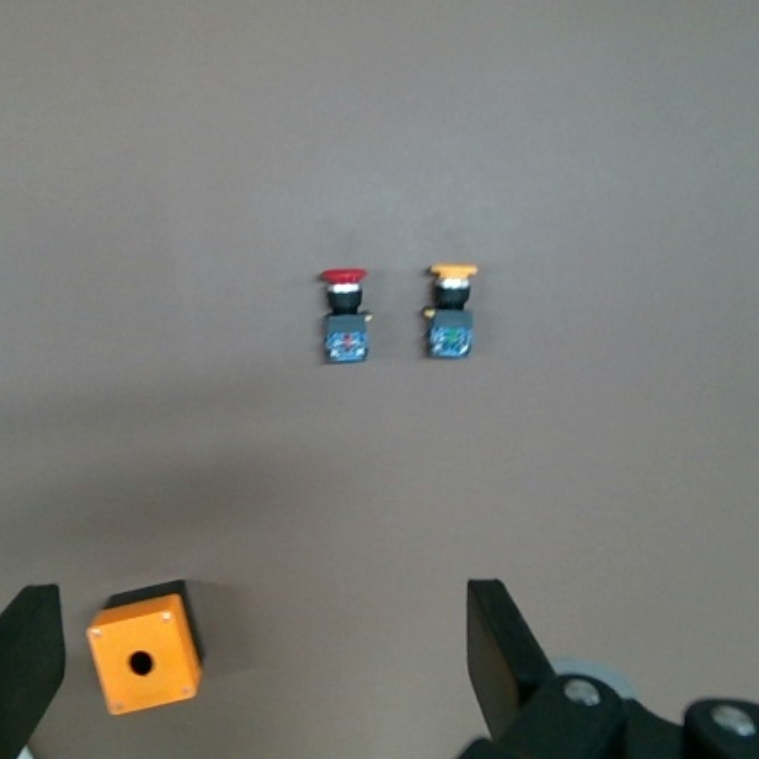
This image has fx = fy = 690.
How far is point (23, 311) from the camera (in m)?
0.60
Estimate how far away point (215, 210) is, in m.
0.59
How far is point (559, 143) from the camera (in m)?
0.59
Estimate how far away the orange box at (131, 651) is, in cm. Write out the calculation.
Real span ≈ 8.3 cm
Opposite edges: (95, 660), (195, 636)
Span in the image = √((195 - 95)² + (660 - 636)²) = 103 px
Depth = focal length × real span / span in the image = 690 × 8.3 / 103 = 55.6 cm
